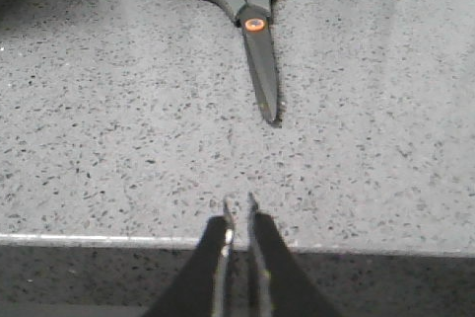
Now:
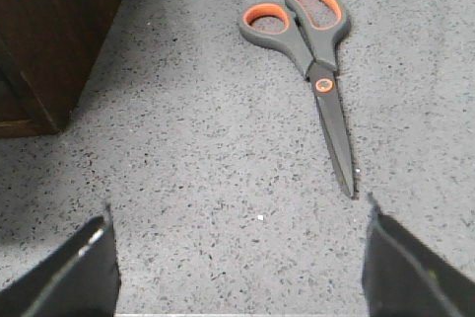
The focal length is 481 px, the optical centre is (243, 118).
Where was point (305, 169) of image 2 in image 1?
[224, 99]
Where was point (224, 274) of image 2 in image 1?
[102, 192]
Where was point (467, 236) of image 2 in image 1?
[404, 165]
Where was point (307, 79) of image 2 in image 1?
[237, 22]
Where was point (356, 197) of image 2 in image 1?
[278, 125]
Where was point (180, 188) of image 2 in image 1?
[67, 108]
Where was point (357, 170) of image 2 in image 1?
[282, 102]
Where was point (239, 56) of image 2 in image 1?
[166, 3]
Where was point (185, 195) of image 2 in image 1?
[72, 115]
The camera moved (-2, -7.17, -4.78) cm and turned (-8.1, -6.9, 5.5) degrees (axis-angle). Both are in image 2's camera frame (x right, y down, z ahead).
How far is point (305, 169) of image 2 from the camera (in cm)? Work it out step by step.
In image 1: (224, 99)
Lens distortion: small
Without the rotation = (224, 99) rotated by (8.1, 6.9, -5.5) degrees = (277, 29)
Disparity in y = 29 − 169 = -140 px
Pixels from centre = 29 − 118 = -89 px
Depth = (focal length × move down − pixels from centre × move ahead) ÷ disparity = (481 × (-7.17) − (-89) × (-4.78)) ÷ (-140) = (-3448.77 − 425.42) ÷ (-140) = -3874.19 ÷ (-140) = 27.7 cm
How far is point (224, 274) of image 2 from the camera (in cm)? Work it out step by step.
In image 1: (102, 192)
Lens distortion: small
Without the rotation = (102, 192) rotated by (8.1, 6.9, -5.5) degrees = (169, 132)
Disparity in y = 132 − 274 = -142 px
Pixels from centre = 132 − 118 = 14 px
Depth = (focal length × move down − pixels from centre × move ahead) ÷ disparity = (481 × (-7.17) − 14 × (-4.78)) ÷ (-142) = (-3448.77 − (-66.92)) ÷ (-142) = -3381.85 ÷ (-142) = 23.8 cm
